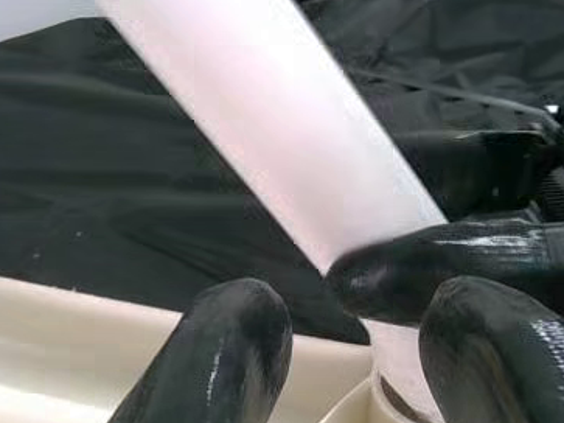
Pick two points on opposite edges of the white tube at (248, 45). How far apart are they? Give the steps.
Real size ≈ 3.8 cm
Endpoints: (179, 101), (296, 8)
Size in the image = √((296 − 179)² + (101 − 8)²) = 149 px
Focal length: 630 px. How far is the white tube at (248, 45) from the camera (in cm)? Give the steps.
Depth = focal length × real size ÷ size in the image = 630 × 3.8 ÷ 149 = 16.1 cm
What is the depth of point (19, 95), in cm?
44.6
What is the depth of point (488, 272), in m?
0.158
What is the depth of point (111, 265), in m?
0.297
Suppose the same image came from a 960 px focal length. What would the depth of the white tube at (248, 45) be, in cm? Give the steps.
Depth = focal length × real size ÷ size in the image = 960 × 3.8 ÷ 149 = 24.5 cm
